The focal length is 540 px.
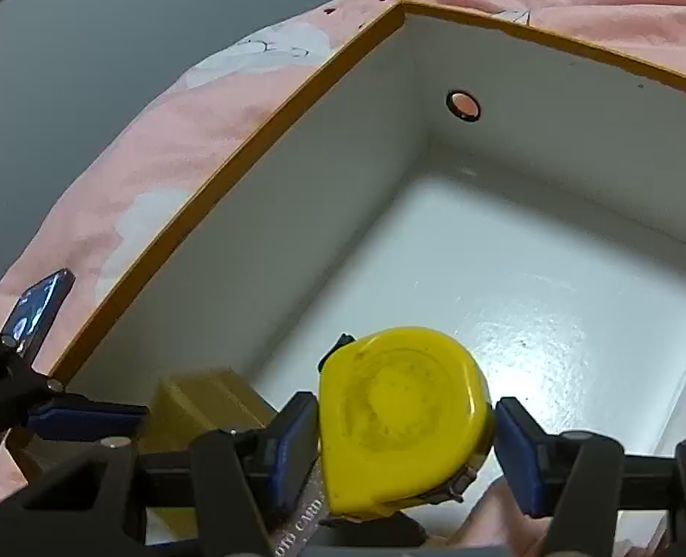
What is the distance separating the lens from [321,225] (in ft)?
1.035

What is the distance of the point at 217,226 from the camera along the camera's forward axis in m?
0.249

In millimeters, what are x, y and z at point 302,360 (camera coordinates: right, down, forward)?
(-24, 46, 311)

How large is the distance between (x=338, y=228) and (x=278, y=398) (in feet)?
0.347

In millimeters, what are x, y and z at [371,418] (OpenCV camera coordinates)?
(7, 36, 139)

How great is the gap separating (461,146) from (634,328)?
161 millimetres

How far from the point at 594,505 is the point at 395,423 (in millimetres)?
72

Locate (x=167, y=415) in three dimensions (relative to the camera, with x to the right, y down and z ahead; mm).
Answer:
(-69, 52, 203)

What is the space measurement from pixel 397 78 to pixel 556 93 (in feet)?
0.306

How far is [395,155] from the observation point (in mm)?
342

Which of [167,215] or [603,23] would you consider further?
[603,23]

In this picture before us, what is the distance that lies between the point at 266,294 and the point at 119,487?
226 mm

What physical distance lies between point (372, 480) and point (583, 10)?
0.448m

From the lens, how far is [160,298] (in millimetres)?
237

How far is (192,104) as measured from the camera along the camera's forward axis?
0.424m

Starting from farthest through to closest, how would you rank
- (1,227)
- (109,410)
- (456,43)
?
(1,227)
(456,43)
(109,410)

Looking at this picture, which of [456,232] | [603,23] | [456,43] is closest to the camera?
[456,43]

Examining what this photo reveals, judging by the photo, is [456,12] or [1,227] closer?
[456,12]

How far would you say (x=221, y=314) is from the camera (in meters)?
0.276

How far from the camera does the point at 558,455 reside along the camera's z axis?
0.312ft

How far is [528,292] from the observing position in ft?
0.964

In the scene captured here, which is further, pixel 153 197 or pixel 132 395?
pixel 153 197

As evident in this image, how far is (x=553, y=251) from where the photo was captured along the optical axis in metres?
0.302
